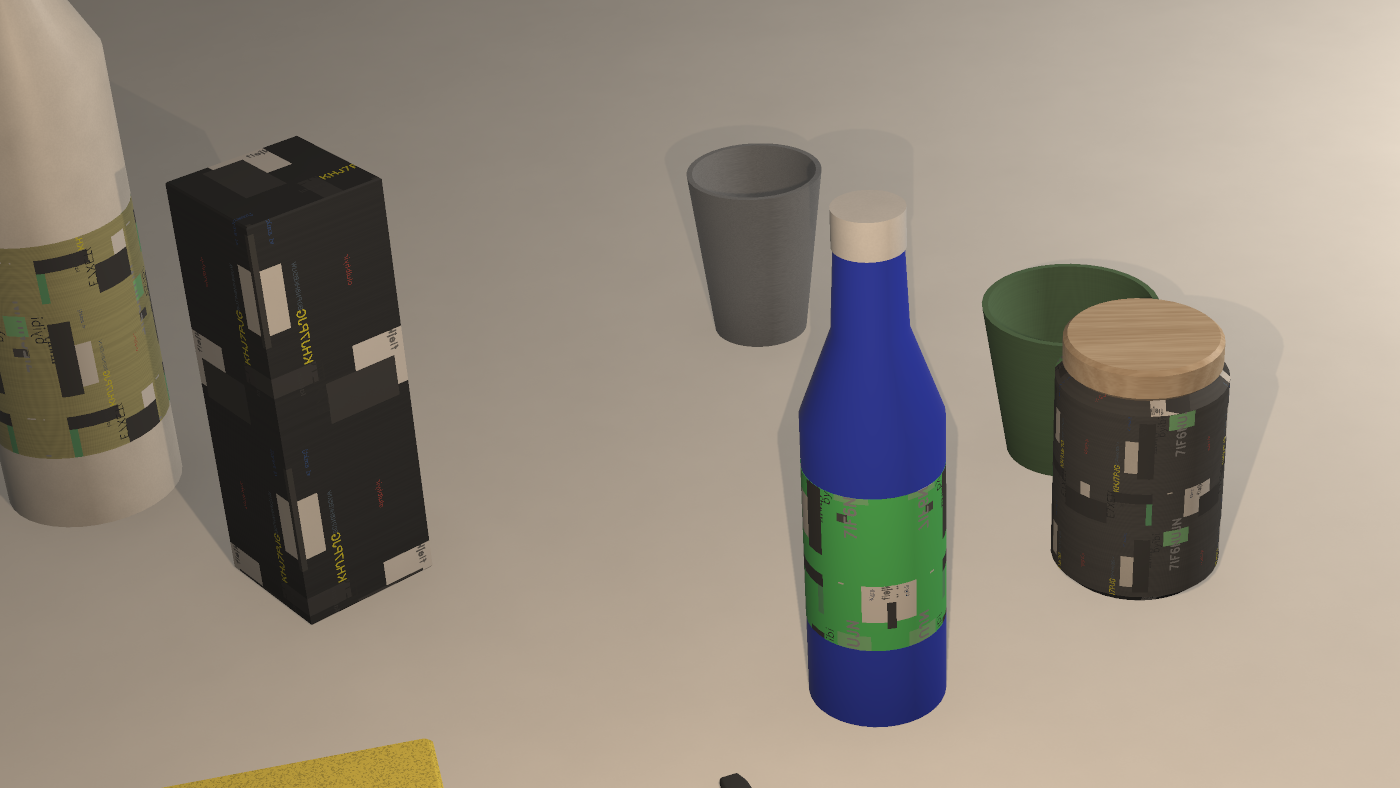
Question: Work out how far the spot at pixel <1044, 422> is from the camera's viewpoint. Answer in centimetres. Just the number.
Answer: 116.1

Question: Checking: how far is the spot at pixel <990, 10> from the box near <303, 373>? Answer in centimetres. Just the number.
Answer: 83.0

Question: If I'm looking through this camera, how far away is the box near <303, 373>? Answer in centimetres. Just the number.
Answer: 104.8

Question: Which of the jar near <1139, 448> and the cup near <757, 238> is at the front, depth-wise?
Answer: jar

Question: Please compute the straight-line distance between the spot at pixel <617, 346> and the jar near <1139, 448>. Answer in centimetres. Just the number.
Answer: 37.2

